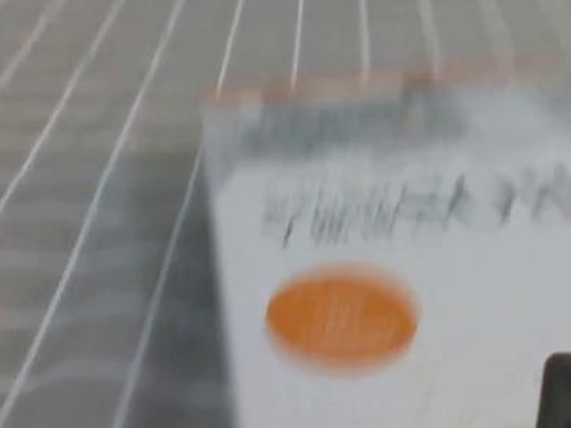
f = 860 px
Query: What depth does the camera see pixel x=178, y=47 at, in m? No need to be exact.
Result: In this image, the depth of pixel x=178, y=47 is roughly 0.63 metres.
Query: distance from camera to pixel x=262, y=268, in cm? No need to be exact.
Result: The z-distance from the camera to pixel x=262, y=268 is 32 centimetres.
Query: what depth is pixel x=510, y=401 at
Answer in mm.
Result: In this image, the depth of pixel x=510, y=401 is roughly 262 millimetres.
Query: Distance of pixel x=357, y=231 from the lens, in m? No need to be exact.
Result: The distance between the lens and pixel x=357, y=231 is 0.34 metres.
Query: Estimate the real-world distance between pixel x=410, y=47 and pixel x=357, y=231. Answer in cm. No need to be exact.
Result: Measured point to point, pixel x=410, y=47 and pixel x=357, y=231 are 32 centimetres apart.
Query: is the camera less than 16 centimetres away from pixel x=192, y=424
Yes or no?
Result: no
